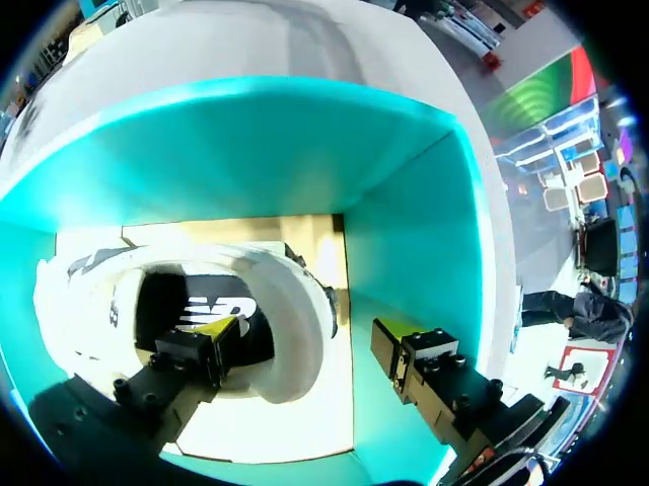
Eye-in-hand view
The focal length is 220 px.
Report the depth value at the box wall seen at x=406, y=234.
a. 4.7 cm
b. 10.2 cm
b
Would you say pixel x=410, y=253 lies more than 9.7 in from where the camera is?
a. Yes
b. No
b
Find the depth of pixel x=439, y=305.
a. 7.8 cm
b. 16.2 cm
a
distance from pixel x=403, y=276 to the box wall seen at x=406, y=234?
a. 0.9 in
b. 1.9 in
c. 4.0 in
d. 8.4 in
a
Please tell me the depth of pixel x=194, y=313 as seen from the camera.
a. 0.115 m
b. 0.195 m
a
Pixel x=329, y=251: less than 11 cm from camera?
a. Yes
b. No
b
